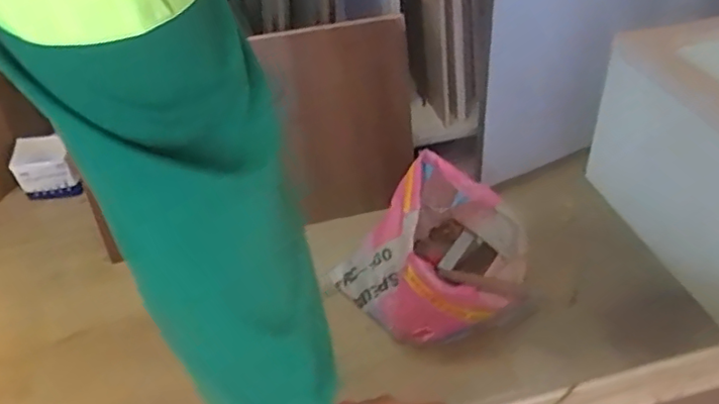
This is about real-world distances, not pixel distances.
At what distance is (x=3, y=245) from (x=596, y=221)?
122.9cm

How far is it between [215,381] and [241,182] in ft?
0.473

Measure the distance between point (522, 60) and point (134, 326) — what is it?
84.8 cm

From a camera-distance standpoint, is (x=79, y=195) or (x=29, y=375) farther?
(x=79, y=195)

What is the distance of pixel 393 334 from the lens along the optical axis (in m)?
1.043

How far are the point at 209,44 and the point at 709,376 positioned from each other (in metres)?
0.461

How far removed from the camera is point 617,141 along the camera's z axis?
0.770m

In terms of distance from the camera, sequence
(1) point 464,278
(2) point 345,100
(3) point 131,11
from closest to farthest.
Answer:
(3) point 131,11 → (1) point 464,278 → (2) point 345,100

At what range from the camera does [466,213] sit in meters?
1.082

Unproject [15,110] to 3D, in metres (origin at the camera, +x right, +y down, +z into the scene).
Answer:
(-0.787, -0.209, 1.389)

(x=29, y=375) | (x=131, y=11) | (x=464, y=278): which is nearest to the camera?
(x=131, y=11)

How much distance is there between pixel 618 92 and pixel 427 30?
2.031 feet

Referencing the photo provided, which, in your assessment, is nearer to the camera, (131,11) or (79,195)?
(131,11)

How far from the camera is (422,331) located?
986mm

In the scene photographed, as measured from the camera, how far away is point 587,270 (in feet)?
3.926

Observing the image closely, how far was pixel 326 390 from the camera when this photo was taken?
1.268 ft

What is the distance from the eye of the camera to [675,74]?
0.650m

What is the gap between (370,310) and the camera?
1072 mm

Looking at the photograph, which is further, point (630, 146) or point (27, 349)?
point (27, 349)

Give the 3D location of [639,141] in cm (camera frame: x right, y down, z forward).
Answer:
(33.8, -7.2, 73.1)

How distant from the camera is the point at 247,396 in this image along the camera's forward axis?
1.206ft

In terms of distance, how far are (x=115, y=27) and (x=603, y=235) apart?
42.23 inches

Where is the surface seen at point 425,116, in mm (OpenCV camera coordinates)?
(156, -202, 1435)
